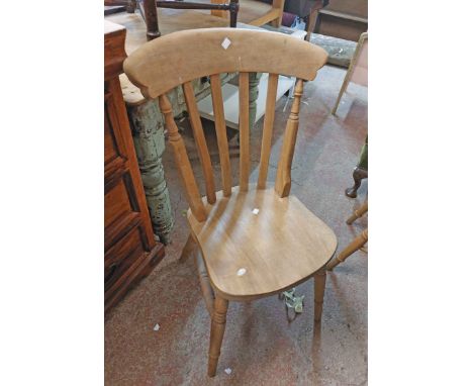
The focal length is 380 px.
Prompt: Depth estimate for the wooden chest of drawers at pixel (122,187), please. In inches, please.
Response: 42.6 in, roughly.

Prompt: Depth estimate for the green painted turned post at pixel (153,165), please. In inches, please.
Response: 45.5 in, roughly.

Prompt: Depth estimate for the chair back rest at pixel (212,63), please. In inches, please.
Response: 36.1 in, roughly.

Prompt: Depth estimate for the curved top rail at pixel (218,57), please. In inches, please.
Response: 36.2 in, roughly.

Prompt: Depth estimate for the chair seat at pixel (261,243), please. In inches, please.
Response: 39.9 in, roughly.

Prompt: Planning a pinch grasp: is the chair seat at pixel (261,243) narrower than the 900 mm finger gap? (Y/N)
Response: Y.

